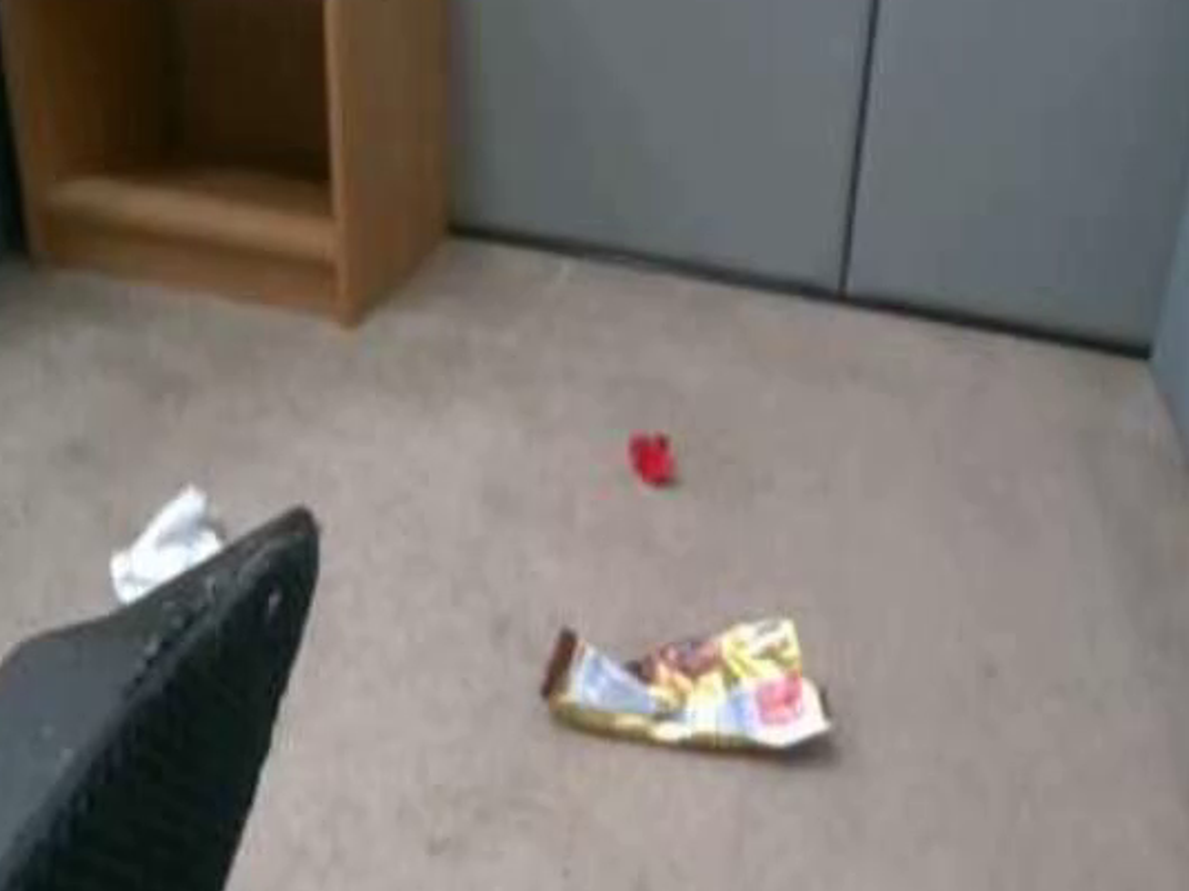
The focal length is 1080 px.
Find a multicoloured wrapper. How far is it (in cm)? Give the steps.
Pixel: (730, 692)
Opposite edges: (543, 697), (814, 682)
Apparent size = √((814 − 543)² + (697 − 682)²) = 271 px
Real size ≈ 18.8 cm
Depth = focal length × real size / apparent size = 1080 × 18.8 / 271 = 74.9 cm
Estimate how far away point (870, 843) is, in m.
0.67
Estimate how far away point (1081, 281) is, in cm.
141.3
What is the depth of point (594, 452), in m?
1.03
